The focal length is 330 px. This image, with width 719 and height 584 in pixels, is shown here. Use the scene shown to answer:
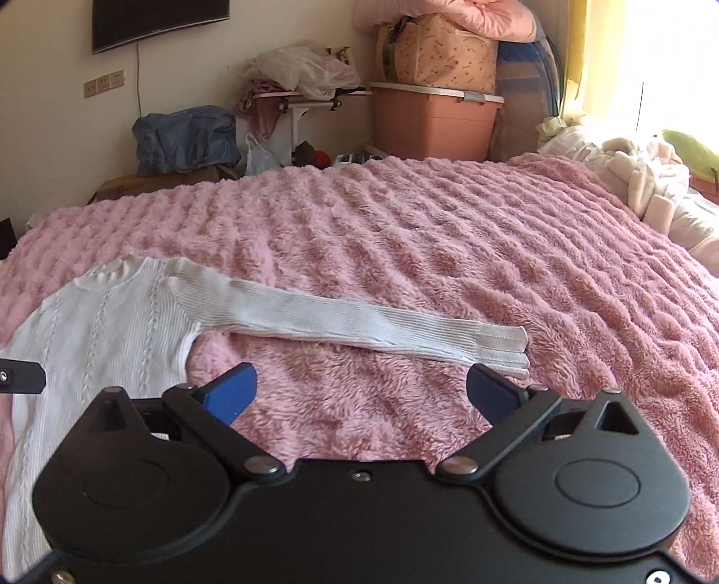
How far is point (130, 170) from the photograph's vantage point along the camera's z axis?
141.7 centimetres

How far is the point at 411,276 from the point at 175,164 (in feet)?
4.420

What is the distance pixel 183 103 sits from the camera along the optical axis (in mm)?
1348

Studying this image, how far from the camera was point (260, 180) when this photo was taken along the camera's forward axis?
0.902m

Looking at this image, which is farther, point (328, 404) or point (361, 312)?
point (361, 312)

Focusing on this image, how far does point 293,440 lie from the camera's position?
0.297 metres

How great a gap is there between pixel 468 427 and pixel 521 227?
0.482 metres

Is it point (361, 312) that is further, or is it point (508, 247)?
point (508, 247)

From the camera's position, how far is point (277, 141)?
5.220 ft

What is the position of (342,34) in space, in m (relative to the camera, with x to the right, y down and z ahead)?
(-0.095, -1.352, 1.391)

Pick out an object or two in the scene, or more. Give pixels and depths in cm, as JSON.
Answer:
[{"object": "blue bag", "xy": [187, 137], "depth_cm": 129.1}, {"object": "cuff", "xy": [503, 348], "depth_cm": 39.0}, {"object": "blanket", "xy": [494, 234], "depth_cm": 61.0}, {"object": "pink storage bin", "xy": [432, 121], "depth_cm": 121.9}, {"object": "cluttered small table", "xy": [310, 97], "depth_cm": 124.1}]

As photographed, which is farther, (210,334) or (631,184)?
(631,184)

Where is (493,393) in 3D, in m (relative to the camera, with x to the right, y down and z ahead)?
(0.046, 0.036, 0.106)

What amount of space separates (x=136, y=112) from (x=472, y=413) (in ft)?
6.291

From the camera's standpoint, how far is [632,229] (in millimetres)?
708

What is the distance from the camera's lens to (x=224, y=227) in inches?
23.79

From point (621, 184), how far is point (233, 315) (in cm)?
121.7

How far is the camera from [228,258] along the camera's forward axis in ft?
1.712
